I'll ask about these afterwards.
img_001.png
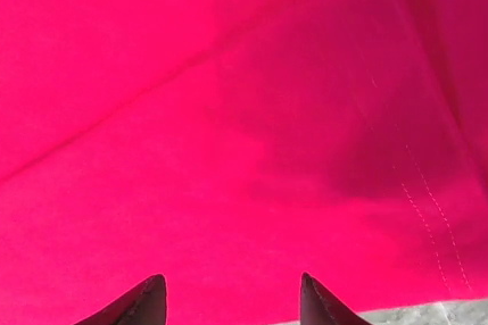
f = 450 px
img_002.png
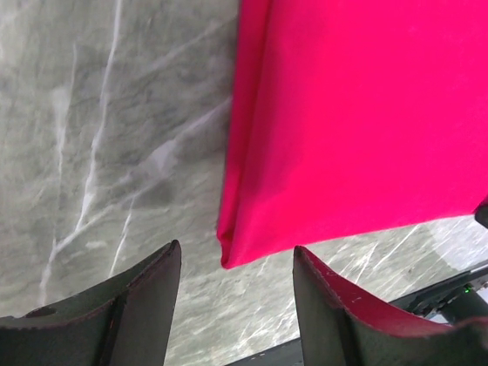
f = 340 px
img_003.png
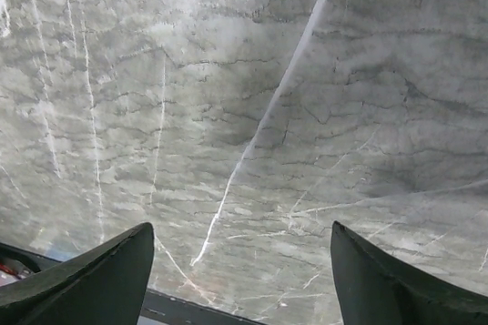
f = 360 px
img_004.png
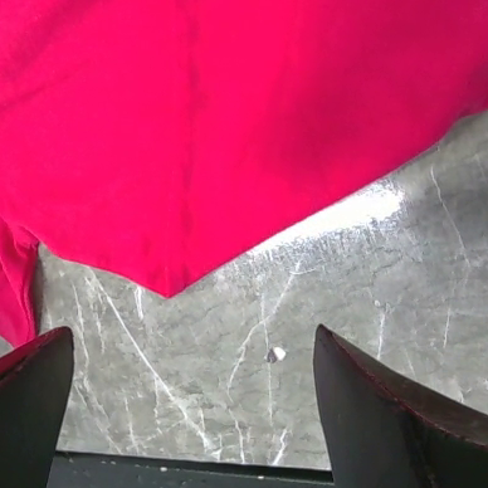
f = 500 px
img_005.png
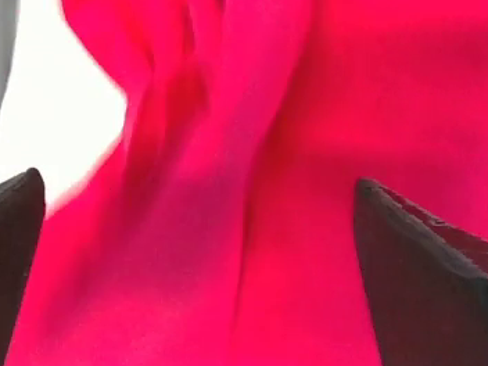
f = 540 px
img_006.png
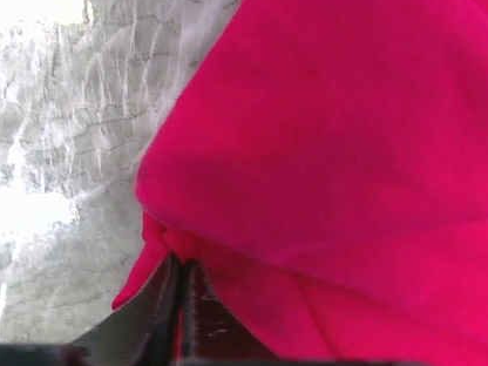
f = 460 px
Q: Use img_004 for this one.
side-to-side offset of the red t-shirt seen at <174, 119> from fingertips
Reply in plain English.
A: Around 10 millimeters to the left.
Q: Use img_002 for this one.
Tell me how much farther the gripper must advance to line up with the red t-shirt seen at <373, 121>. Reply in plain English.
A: 62 millimeters in the pointing direction.
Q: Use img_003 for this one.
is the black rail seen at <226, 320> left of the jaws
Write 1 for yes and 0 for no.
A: 1
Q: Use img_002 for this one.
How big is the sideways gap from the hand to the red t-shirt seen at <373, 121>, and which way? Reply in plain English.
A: Probably 67 millimeters to the right.
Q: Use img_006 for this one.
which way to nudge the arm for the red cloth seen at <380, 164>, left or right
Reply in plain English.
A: Right!
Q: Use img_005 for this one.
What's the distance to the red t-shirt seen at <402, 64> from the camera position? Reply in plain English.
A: About 190 millimeters from the camera.
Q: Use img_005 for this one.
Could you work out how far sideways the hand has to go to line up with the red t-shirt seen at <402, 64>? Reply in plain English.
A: Approximately 70 millimeters to the right.
